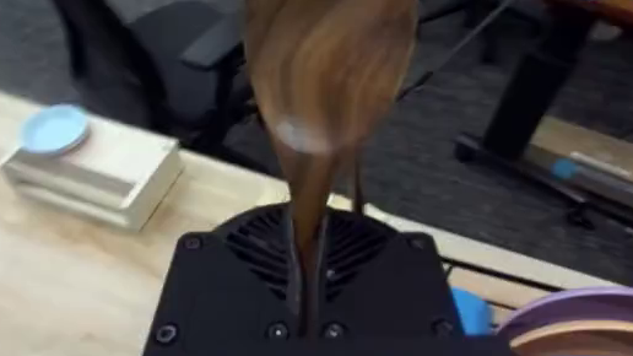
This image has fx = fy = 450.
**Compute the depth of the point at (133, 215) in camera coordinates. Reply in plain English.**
52cm.

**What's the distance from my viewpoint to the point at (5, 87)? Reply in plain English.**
Approximately 193cm.

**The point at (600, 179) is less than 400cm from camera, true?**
yes

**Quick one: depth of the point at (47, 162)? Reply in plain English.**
It's 53cm away.

